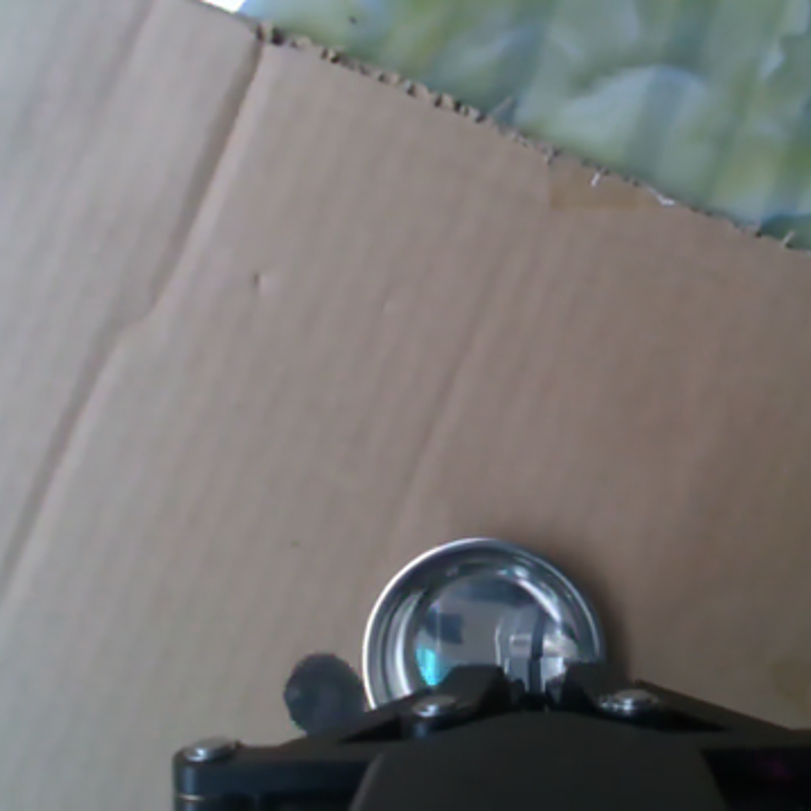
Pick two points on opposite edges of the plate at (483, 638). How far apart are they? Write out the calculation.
Physical size: about 5.7 cm
Edge pixels: (367, 624), (590, 612)
Size in pixels = sqrt((590 - 367)^2 + (624 - 612)^2) = 223 px
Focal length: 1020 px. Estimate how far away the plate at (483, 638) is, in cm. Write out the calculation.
Depth = focal length * physical size / size in pixels = 1020 * 5.7 / 223 = 26.1 cm
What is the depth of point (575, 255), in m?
0.264
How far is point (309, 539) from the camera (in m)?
0.266
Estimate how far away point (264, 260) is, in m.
0.264
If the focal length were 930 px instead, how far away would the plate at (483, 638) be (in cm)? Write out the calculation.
Depth = focal length * physical size / size in pixels = 930 * 5.7 / 223 = 23.8 cm
